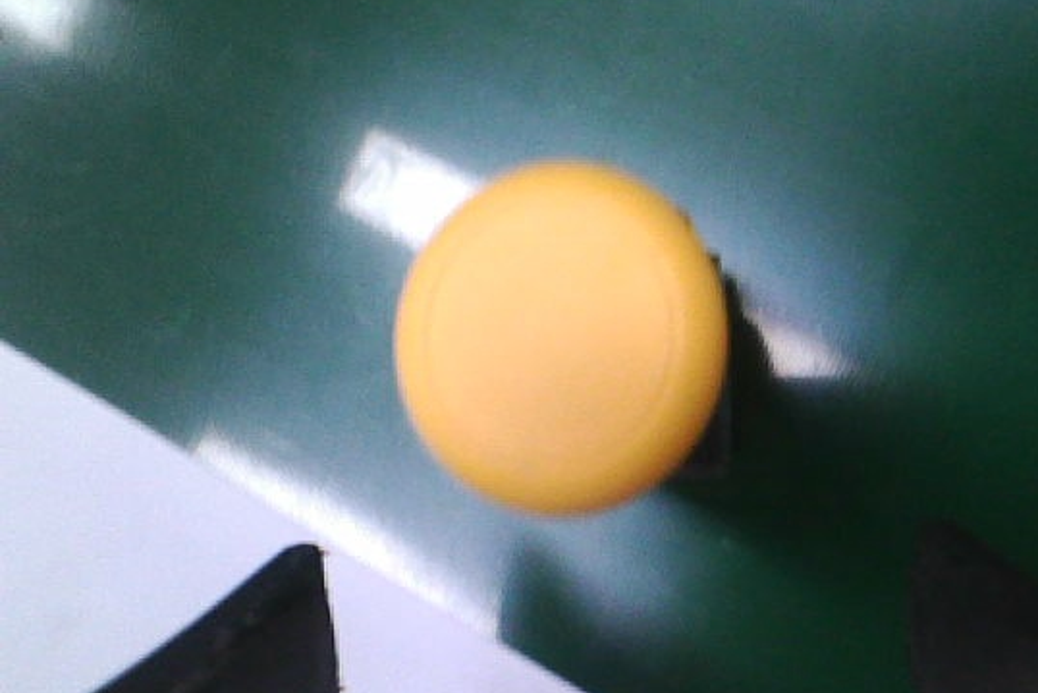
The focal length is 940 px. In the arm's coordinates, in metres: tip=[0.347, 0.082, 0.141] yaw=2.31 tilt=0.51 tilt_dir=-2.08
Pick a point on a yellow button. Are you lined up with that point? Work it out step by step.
Yellow button: pixel (564, 331)
Going straight down, the gripper lands at: (682, 559)
Offset right in the picture ~ -0.006 m
Offset up in the picture ~ 0.034 m
Picture right, in the arm's axes = (cos(yaw), sin(yaw)) = (cos(2.31), sin(2.31)) = (-0.674, 0.739)
Picture up, in the arm's axes = (-sin(yaw), cos(yaw)) = (-0.739, -0.674)
Move = offset right * picture right + offset up * picture up = -0.006 * (-0.674, 0.739) + 0.034 * (-0.739, -0.674) = (-0.021, -0.027) m
New position = tip + move = (0.347, 0.082) + (-0.021, -0.027) = (0.326, 0.055) m
Distance to move = sqrt((-0.021)**2 + (-0.027)**2) = 0.034 m
Lined up (within 0.02 m)? 0.034 >= 0.02, so no
